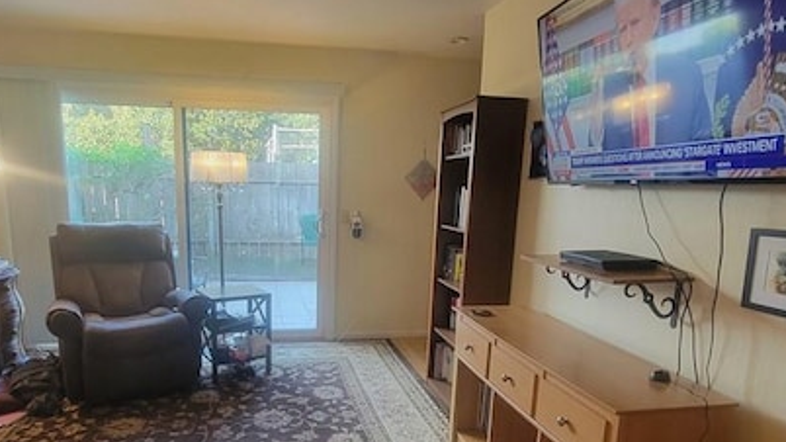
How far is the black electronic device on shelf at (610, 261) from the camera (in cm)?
169.3
